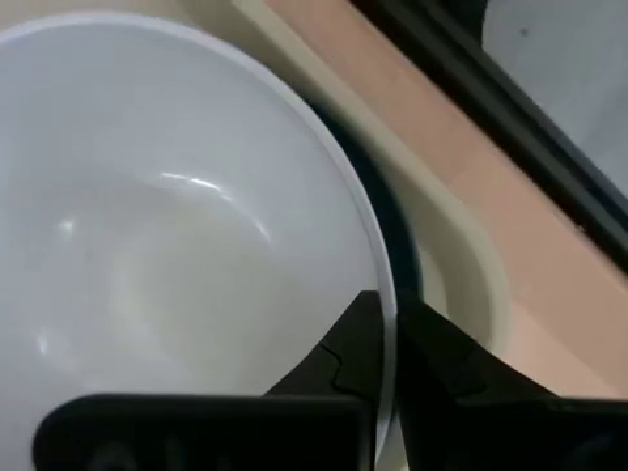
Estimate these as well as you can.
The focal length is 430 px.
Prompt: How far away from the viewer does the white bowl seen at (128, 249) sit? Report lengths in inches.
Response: approx. 6.0in

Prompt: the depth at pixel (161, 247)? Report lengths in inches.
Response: approx. 6.0in

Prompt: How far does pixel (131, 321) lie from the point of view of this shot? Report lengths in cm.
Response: approx. 15.4cm

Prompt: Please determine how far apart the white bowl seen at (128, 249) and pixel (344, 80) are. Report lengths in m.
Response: approx. 0.113m

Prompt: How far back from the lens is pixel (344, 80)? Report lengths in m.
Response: approx. 0.187m

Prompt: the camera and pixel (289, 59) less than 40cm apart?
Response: yes

